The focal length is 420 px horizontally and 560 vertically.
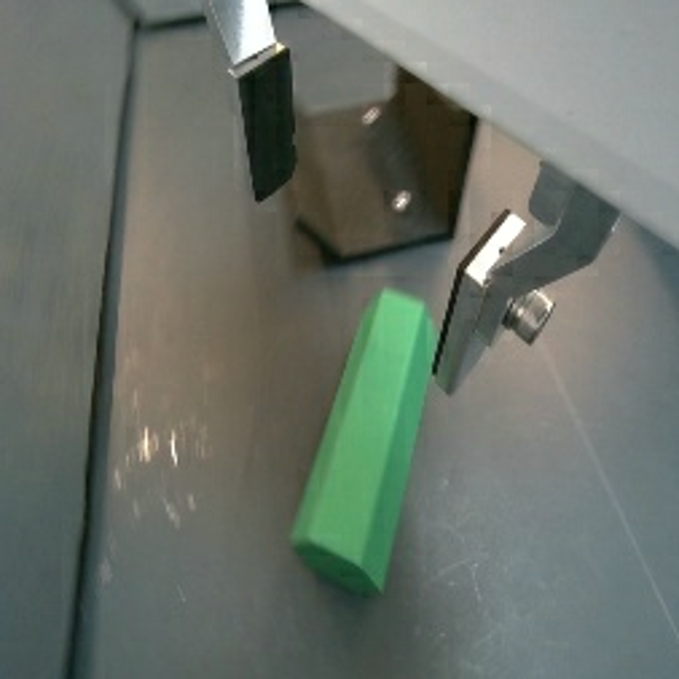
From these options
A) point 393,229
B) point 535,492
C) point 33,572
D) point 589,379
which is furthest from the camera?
point 393,229

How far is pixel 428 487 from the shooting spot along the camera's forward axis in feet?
0.67

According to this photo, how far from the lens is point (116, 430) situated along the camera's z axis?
221 mm

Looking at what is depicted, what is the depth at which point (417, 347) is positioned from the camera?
7.88 inches

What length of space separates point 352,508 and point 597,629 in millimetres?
113

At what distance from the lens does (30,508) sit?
17.9 centimetres

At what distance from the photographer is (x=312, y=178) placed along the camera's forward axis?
27.8 centimetres

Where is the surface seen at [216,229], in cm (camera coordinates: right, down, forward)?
(-8.5, -5.7, 28.6)

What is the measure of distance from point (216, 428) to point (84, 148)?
19.2cm

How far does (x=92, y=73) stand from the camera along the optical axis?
33.3cm

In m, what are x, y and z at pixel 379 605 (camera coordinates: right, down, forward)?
(0.018, 0.087, 0.182)

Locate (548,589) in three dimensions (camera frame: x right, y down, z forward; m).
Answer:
(0.092, 0.083, 0.184)

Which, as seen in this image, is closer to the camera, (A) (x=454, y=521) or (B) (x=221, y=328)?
(A) (x=454, y=521)

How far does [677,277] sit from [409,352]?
0.19m

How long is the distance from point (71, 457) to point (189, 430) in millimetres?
55

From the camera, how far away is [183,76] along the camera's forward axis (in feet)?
1.22

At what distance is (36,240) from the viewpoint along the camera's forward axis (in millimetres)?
234

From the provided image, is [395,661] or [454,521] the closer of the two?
[395,661]

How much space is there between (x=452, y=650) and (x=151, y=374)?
185 millimetres

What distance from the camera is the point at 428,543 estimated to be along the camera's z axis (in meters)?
0.19

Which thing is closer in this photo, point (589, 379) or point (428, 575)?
point (428, 575)

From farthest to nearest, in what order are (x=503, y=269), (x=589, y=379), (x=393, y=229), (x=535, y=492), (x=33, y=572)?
(x=393, y=229)
(x=589, y=379)
(x=535, y=492)
(x=33, y=572)
(x=503, y=269)

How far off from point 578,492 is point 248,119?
0.20 metres
